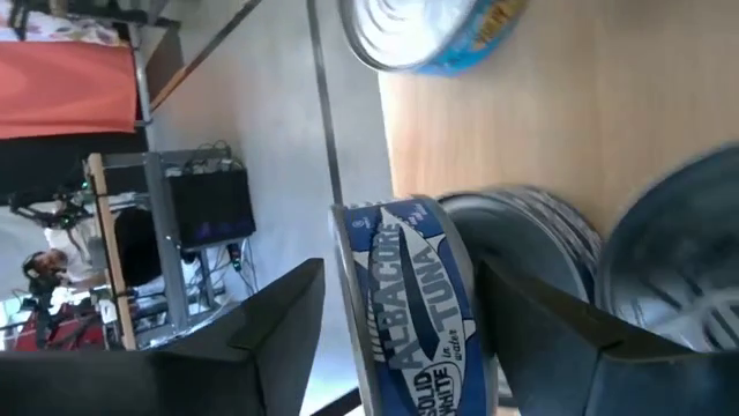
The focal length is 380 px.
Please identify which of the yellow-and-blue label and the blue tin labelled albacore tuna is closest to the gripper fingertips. The blue tin labelled albacore tuna.
